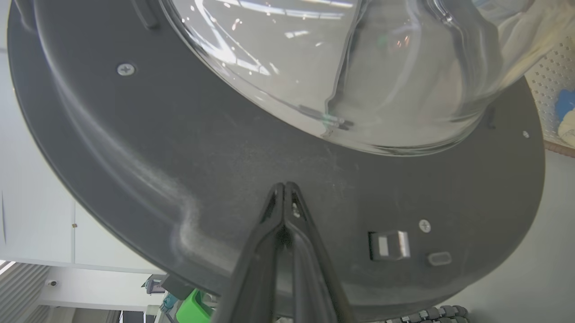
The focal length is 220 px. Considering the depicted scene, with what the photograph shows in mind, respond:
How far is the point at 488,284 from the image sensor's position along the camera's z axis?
1.401ft

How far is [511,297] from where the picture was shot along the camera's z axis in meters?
0.385

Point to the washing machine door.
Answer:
[134, 147]
